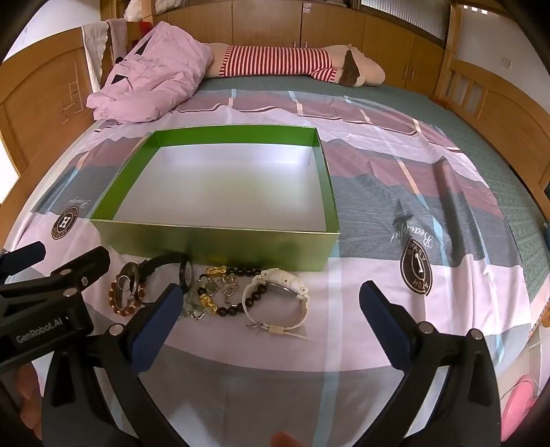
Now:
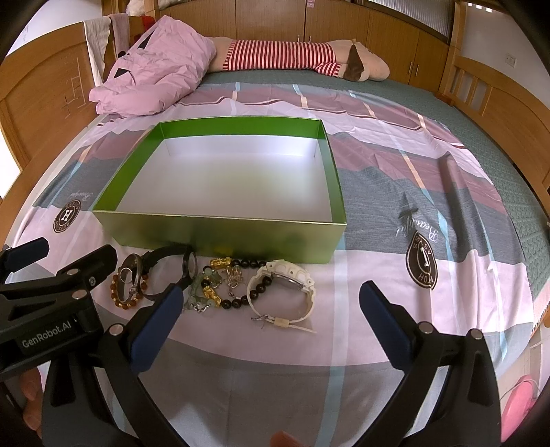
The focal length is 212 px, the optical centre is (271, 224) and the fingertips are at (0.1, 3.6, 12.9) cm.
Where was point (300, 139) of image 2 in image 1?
[295, 147]
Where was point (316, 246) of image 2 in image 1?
[310, 254]
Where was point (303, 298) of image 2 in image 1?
[297, 306]
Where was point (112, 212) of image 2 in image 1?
[109, 221]
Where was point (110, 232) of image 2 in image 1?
[108, 240]
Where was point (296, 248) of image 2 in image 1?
[290, 256]
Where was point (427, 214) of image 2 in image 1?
[422, 219]
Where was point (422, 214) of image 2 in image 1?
[417, 220]
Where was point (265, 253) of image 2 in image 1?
[260, 262]
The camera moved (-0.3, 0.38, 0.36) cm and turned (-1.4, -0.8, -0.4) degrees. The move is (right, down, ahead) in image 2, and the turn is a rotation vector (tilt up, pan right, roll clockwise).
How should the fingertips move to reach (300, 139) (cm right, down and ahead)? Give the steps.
Same point in image 1: (295, 147)
Lens distortion: small
With the camera's turn undone = (295, 147) rotated by (1.4, 0.8, 0.4) degrees = (299, 141)
Parallax in y = 141 - 139 = 2 px, too small to triangulate
Estimated depth: about 31.4 cm
Right of the camera: about 4.5 cm
Down from the camera: about -13.4 cm
Offset = (right, down, depth) - fingertips = (4.5, -13.4, 31.4) - (0.1, 3.6, 12.9) = (4.4, -17.0, 18.5) cm
Between the fingers? no
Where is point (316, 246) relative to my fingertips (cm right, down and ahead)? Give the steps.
Same point in image 1: (310, 254)
Lens distortion: small
With the camera's turn undone = (310, 254) rotated by (1.4, 0.8, 0.4) degrees = (313, 249)
Parallax in x = 313 - 316 = -3 px, too small to triangulate
Estimated depth: about 19.5 cm
Right of the camera = (x - centre x) * depth / focal length = (316 - 271) * 19.5 / 212 = 4.1 cm
Down from the camera = (y - centre y) * depth / focal length = (246 - 224) * 19.5 / 212 = 2.0 cm
Offset = (right, down, depth) - fingertips = (4.1, 2.0, 19.5) - (0.1, 3.6, 12.9) = (4.0, -1.6, 6.6) cm
Between the fingers? no
